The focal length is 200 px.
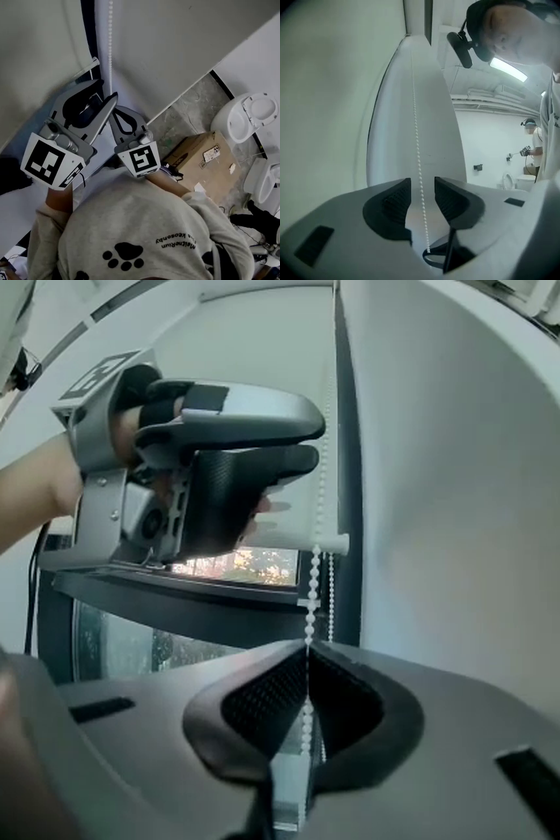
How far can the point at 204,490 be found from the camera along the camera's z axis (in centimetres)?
12.6

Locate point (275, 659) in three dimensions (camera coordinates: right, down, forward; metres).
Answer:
(-0.003, 0.046, 0.088)

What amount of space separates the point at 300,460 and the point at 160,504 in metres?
0.10

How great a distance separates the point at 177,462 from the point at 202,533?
4.8cm

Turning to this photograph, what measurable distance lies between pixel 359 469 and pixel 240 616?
0.28 metres

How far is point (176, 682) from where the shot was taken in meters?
0.06

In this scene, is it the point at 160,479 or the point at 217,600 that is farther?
the point at 217,600

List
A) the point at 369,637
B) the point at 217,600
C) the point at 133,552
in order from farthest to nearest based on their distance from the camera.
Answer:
the point at 217,600 → the point at 369,637 → the point at 133,552

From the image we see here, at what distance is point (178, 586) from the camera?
313 mm

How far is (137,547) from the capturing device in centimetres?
10.5

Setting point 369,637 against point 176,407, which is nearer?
point 176,407

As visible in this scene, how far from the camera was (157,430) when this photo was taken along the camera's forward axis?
0.276 feet

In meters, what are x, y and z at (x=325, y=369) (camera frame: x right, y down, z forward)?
(0.073, -0.359, 0.273)

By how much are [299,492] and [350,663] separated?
0.21 meters

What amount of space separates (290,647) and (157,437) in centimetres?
13.1

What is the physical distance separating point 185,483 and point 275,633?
0.753 ft

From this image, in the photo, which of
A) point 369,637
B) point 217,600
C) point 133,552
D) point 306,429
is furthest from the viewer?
point 217,600

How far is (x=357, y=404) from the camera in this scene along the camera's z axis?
265mm

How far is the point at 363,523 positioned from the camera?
0.23m

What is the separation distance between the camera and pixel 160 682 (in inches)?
2.41

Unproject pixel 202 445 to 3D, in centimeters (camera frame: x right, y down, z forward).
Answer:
(-4.3, -5.9, 9.4)

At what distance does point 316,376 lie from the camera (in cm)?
27.2

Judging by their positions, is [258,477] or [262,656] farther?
[258,477]
